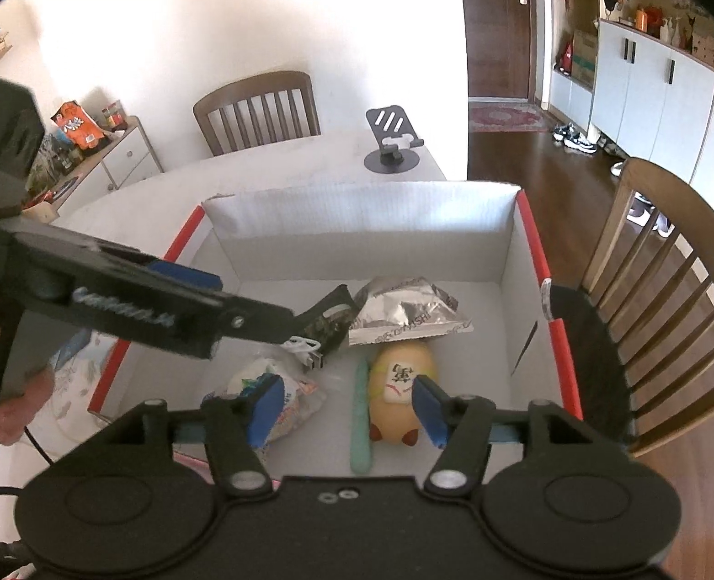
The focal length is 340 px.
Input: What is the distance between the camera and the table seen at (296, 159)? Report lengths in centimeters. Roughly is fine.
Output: about 53 centimeters
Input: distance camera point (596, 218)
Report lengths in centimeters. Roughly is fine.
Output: about 141 centimeters
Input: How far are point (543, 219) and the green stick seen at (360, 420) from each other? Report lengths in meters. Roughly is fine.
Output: about 1.58 meters
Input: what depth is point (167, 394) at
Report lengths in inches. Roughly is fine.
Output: about 9 inches
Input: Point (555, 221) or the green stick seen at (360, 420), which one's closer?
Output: the green stick seen at (360, 420)
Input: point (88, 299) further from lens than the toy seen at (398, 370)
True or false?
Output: false
